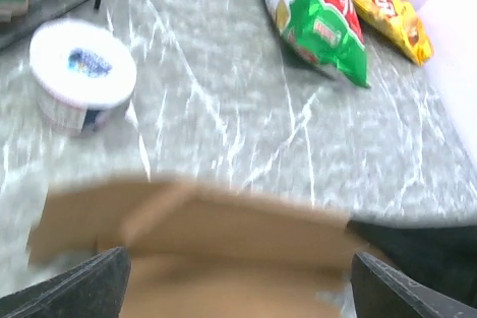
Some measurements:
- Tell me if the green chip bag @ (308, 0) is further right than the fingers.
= yes
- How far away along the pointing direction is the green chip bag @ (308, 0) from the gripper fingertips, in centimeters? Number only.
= 39.1
